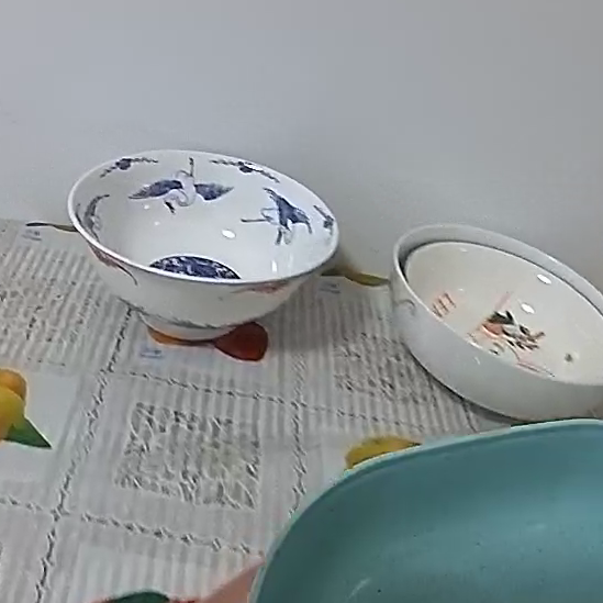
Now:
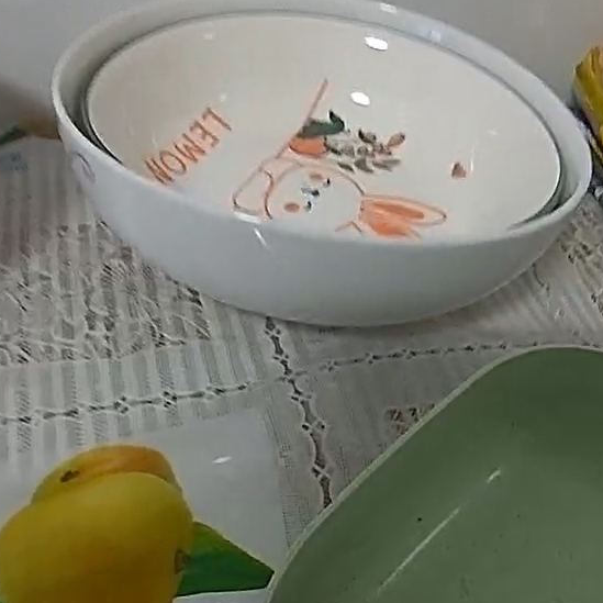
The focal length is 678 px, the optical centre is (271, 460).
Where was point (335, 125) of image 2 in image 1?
[508, 319]
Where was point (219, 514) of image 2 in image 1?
hidden
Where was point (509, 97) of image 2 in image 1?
out of view
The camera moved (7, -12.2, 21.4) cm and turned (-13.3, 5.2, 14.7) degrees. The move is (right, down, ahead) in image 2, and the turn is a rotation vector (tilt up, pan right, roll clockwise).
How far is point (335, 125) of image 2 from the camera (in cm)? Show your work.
In image 1: (508, 319)
Lens distortion: too large to triangulate
Depth ≈ 28.5 cm
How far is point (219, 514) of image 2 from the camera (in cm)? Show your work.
In image 1: hidden, so can't triangulate
Depth ≈ 18.9 cm
